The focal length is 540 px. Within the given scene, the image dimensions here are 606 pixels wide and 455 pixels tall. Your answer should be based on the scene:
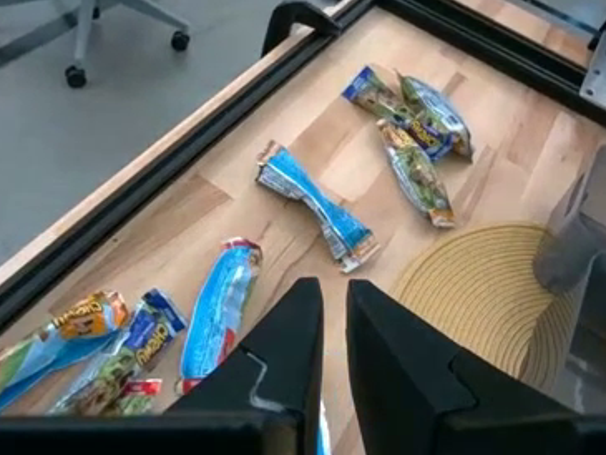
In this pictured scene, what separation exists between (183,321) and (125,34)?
170.0cm

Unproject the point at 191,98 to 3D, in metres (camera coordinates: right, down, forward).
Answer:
(-0.361, -0.417, 1.712)

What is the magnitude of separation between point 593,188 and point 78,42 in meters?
1.56

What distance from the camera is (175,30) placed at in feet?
6.20

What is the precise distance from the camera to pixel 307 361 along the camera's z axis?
0.07m

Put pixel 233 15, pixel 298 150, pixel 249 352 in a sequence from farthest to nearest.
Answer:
1. pixel 233 15
2. pixel 298 150
3. pixel 249 352

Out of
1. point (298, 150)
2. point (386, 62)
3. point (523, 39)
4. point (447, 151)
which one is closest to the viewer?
point (298, 150)

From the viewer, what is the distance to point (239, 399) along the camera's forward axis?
0.06 m

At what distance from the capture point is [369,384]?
0.278 ft

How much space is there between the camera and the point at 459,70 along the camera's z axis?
0.67m

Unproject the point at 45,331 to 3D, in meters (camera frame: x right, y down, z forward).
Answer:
(-0.163, 0.066, 0.336)

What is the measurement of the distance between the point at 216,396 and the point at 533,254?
1.659 ft

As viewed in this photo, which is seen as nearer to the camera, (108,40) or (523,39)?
(523,39)

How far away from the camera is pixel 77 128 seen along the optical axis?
1.54 metres

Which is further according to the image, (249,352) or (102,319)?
(102,319)

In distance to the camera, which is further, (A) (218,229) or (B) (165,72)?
(B) (165,72)

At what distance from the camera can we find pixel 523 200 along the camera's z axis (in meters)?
0.56

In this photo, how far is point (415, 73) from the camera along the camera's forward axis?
641 millimetres

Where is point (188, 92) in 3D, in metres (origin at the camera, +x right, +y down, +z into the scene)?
(-0.375, -0.441, 1.723)

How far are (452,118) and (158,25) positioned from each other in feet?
5.27

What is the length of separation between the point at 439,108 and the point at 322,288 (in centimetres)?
25.5

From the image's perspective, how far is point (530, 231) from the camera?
1.741 feet

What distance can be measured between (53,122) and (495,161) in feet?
4.46
